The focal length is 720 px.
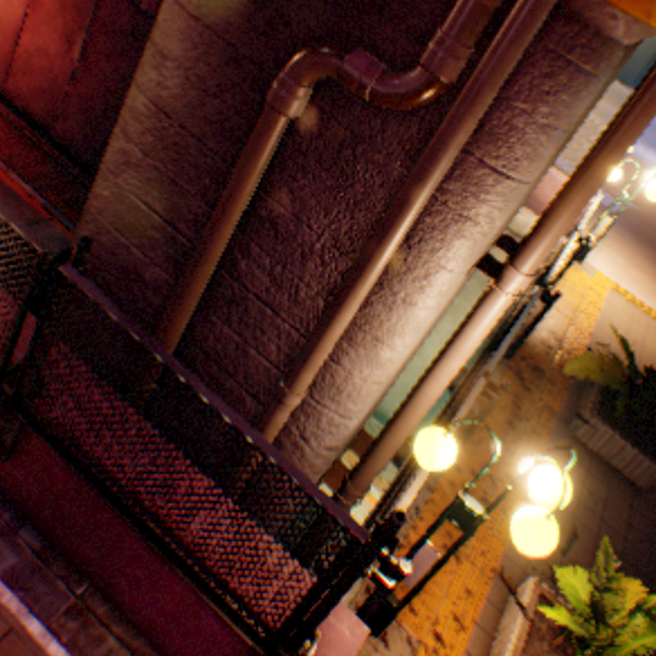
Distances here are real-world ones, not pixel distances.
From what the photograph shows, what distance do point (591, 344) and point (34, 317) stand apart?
8282 mm

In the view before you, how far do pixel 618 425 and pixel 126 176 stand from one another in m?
6.34

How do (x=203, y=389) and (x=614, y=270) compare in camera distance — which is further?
(x=614, y=270)

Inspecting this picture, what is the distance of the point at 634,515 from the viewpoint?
8446 mm

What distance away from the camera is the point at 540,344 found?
33.5ft

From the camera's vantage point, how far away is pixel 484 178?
447 centimetres

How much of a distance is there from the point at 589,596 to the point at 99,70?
1613cm

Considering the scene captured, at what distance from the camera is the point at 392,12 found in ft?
14.0

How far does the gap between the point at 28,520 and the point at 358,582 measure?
102 inches

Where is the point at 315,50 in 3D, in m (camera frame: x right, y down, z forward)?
(-0.08, -1.76, 4.31)

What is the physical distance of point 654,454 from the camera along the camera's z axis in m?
8.70

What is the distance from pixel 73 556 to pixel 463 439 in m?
3.67

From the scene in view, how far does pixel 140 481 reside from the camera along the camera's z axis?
4888 millimetres

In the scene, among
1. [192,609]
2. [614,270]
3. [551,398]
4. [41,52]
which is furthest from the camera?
[41,52]

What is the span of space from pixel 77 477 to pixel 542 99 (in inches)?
151

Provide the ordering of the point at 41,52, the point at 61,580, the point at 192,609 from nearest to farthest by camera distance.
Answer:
the point at 192,609 < the point at 61,580 < the point at 41,52

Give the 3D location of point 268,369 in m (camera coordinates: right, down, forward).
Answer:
(-0.46, 0.28, 5.93)

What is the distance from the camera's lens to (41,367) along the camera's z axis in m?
4.50

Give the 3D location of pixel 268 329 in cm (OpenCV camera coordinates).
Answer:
(-46, -4, 577)

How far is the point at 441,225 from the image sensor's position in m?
4.73

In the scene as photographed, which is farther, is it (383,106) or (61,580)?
(61,580)

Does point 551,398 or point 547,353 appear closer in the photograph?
point 551,398

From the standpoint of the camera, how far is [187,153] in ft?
18.0
